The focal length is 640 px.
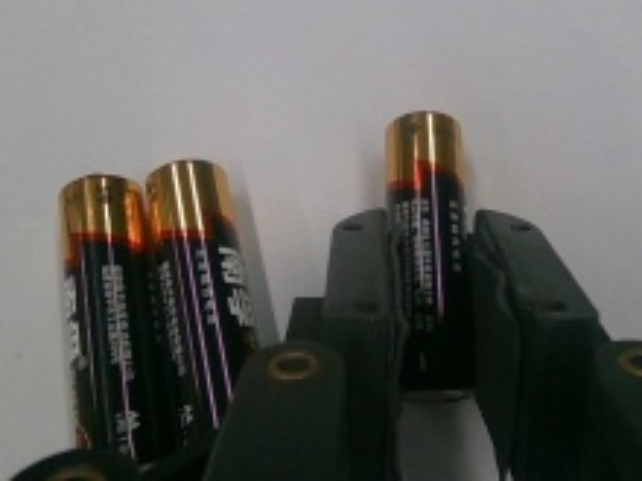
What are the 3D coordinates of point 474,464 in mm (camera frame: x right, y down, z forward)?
(25, 36, 102)

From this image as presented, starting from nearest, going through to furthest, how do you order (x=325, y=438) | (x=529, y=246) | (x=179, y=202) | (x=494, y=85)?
(x=325, y=438), (x=529, y=246), (x=179, y=202), (x=494, y=85)

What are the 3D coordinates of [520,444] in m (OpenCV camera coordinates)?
(0.023, 0.024, 0.073)

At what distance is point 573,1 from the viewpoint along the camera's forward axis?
13.7 centimetres

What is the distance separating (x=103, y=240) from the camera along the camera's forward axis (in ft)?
0.349

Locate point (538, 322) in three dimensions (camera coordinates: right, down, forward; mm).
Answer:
(24, 9, 68)

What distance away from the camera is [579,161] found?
0.121 meters

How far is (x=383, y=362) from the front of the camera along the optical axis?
0.072 meters

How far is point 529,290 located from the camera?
0.239ft

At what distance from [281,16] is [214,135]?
33 mm

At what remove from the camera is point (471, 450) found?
10.2cm

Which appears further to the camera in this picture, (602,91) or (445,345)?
(602,91)

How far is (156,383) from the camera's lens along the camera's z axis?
9.8 centimetres

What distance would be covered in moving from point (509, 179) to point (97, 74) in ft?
0.290

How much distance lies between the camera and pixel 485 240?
8.7 cm

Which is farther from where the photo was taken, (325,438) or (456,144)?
(456,144)

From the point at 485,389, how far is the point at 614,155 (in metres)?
0.065

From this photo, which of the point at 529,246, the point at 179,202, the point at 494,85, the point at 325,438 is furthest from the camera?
the point at 494,85

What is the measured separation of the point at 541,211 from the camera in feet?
0.386

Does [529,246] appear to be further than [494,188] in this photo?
No

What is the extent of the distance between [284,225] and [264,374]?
0.056m

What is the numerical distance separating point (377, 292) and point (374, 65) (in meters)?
0.072

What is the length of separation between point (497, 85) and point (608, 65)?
2.5 cm
